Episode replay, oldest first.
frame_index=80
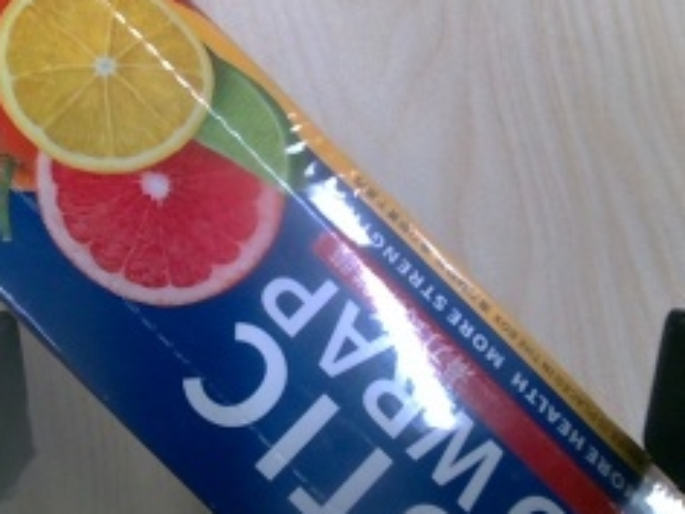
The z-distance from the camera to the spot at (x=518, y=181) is 16 cm.
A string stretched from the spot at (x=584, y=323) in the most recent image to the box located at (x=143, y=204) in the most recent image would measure 12 cm.
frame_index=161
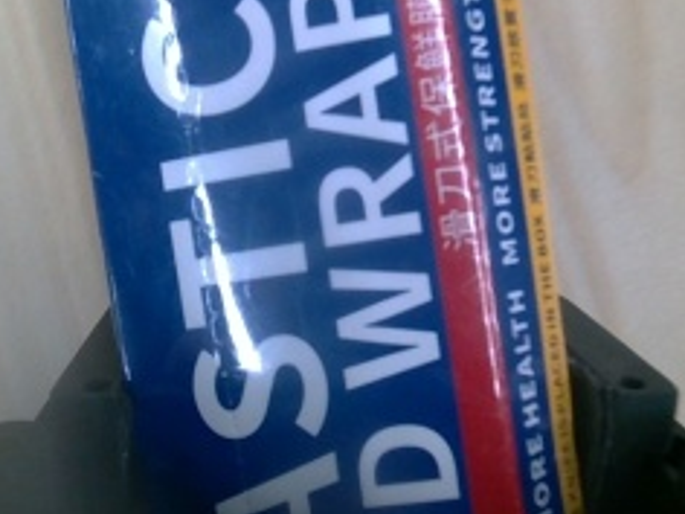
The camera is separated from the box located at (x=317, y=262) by 7 cm.
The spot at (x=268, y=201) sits 7 cm from the camera.
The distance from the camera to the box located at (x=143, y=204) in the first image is 8 cm.
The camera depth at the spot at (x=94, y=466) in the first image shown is 12 cm.
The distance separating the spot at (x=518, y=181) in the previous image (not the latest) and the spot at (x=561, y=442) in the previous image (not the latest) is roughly 8 cm.
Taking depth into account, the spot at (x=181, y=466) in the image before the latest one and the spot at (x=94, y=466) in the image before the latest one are 6 cm apart.
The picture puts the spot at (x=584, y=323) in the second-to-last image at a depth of 16 cm.
